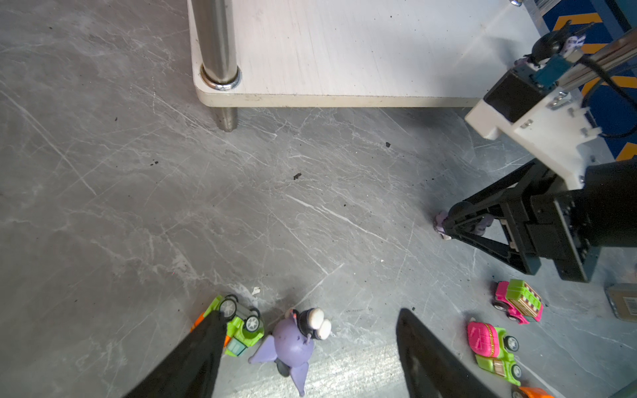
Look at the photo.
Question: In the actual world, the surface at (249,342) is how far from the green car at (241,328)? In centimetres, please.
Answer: 1.2 centimetres.

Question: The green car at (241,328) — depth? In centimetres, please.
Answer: 17.0 centimetres.

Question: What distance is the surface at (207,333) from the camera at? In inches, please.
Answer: 3.1 inches.

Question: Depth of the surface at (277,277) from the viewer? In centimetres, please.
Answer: 21.3 centimetres.

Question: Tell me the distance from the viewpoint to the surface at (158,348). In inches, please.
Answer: 6.9 inches.

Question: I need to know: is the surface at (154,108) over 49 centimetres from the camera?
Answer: Nope.

